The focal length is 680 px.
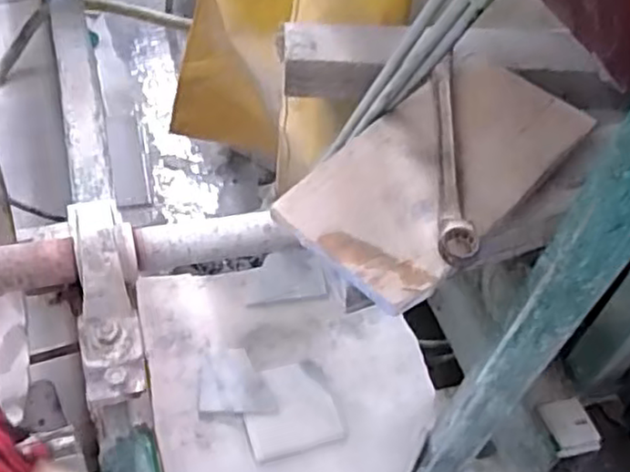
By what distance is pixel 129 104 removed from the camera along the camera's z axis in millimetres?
1697

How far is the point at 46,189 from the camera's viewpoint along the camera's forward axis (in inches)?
66.41

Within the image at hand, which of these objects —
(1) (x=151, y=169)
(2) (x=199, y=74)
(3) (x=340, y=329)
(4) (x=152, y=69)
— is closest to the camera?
(3) (x=340, y=329)

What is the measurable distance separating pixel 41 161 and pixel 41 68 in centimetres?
24.7

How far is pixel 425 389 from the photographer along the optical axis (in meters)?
0.779

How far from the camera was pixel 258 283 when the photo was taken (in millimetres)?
873

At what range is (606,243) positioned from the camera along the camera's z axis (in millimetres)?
371

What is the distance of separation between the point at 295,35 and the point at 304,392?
15.46 inches

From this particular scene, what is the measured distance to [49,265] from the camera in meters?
0.579

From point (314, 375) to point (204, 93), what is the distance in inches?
24.25

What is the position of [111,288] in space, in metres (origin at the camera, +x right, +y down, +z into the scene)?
(-0.174, 0.045, 0.578)

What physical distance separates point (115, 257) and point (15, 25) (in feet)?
4.929

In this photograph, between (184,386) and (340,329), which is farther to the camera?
(340,329)

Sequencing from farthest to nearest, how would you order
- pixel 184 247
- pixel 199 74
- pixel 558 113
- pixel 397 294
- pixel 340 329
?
pixel 199 74 → pixel 340 329 → pixel 184 247 → pixel 558 113 → pixel 397 294

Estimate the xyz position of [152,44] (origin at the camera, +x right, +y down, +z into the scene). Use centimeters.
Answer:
(-45.4, -53.7, 189.1)

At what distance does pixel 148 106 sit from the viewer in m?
1.741

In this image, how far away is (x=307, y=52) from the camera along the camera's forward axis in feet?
2.009

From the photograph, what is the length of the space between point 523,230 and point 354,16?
10.49 inches

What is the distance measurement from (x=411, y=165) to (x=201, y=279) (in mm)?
443

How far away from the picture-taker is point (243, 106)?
1.224 m

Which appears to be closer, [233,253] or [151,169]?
[233,253]

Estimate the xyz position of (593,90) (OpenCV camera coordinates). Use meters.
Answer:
(0.247, -0.129, 0.618)

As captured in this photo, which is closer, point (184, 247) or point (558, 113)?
point (558, 113)
